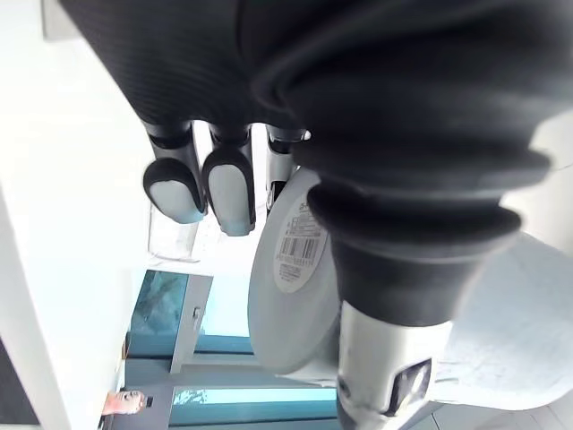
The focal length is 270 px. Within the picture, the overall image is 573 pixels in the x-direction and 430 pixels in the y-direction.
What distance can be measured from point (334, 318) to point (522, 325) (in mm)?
72

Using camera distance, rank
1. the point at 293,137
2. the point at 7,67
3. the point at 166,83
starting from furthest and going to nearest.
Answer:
the point at 7,67
the point at 293,137
the point at 166,83

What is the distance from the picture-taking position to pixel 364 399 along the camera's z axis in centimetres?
7.4

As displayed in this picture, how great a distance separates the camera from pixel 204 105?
0.075m

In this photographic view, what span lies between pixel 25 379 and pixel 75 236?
0.555 ft

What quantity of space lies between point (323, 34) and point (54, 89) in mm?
300

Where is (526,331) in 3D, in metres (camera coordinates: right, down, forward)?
(0.085, 0.040, 0.099)

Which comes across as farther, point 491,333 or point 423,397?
point 491,333

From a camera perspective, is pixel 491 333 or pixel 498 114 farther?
pixel 491 333

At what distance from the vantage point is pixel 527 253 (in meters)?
0.104

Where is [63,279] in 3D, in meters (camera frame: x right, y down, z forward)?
(-0.267, 0.066, 0.312)

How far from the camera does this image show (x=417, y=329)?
0.063 meters

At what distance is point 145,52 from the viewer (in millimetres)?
61

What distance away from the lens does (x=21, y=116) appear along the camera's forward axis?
0.655ft

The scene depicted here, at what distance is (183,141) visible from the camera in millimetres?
104

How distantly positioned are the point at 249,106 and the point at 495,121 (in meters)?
0.057

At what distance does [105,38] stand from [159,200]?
0.212 feet

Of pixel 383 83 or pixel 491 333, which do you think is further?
pixel 491 333

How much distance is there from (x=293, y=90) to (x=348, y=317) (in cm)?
5.7

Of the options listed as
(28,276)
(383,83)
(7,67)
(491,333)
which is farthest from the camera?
(28,276)

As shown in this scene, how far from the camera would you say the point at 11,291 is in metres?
0.220

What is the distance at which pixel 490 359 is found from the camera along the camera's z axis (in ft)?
0.328

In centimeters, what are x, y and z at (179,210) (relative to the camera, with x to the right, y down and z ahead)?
(-5.1, -0.5, 12.0)
